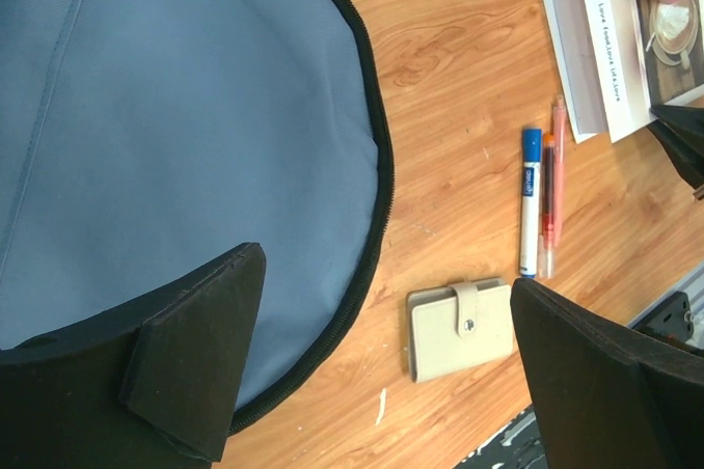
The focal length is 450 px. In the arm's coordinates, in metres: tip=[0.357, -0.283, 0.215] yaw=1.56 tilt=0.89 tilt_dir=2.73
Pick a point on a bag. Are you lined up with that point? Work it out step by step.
Bag: pixel (164, 132)
Going straight down, the gripper lands at: (300, 243)
Gap right in the image ≈ -0.067 m
Gap up in the image ≈ 0.057 m
Image right, in the arm's axes = (cos(yaw), sin(yaw)) = (cos(1.56), sin(1.56)) = (0.011, 1.000)
Image up, in the arm's axes = (-sin(yaw), cos(yaw)) = (-1.000, 0.011)
Move = gap right · image right + gap up · image up = -0.067 · (0.011, 1.000) + 0.057 · (-1.000, 0.011) = (-0.058, -0.066) m
New position = tip + move = (0.357, -0.283) + (-0.058, -0.066) = (0.299, -0.349) m
Length of the move = √((-0.058)² + (-0.066)²) = 0.088 m
Lined up (within 0.02 m)? 0.088 ≥ 0.02, so no
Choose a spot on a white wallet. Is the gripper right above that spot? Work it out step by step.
White wallet: pixel (460, 312)
Going straight down, the gripper lands at: (300, 243)
Gap right in the image ≈ 0.164 m
Gap up in the image ≈ -0.076 m
Image right, in the arm's axes = (cos(yaw), sin(yaw)) = (cos(1.56), sin(1.56)) = (0.011, 1.000)
Image up, in the arm's axes = (-sin(yaw), cos(yaw)) = (-1.000, 0.011)
Move = gap right · image right + gap up · image up = 0.164 · (0.011, 1.000) + (-0.076) · (-1.000, 0.011) = (0.078, 0.163) m
New position = tip + move = (0.357, -0.283) + (0.078, 0.163) = (0.435, -0.120) m
Length of the move = √(0.078² + 0.163²) = 0.181 m
Lined up (within 0.02 m)? 0.181 ≥ 0.02, so no
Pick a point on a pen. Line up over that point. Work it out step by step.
Pen: pixel (531, 191)
Going straight down, the gripper lands at: (300, 243)
Gap right in the image ≈ 0.243 m
Gap up in the image ≈ 0.032 m
Image right, in the arm's axes = (cos(yaw), sin(yaw)) = (cos(1.56), sin(1.56)) = (0.011, 1.000)
Image up, in the arm's axes = (-sin(yaw), cos(yaw)) = (-1.000, 0.011)
Move = gap right · image right + gap up · image up = 0.243 · (0.011, 1.000) + 0.032 · (-1.000, 0.011) = (-0.029, 0.243) m
New position = tip + move = (0.357, -0.283) + (-0.029, 0.243) = (0.328, -0.040) m
Length of the move = √((-0.029)² + 0.243²) = 0.245 m
Lined up to begin with (within 0.02 m)? 0.245 ≥ 0.02, so no
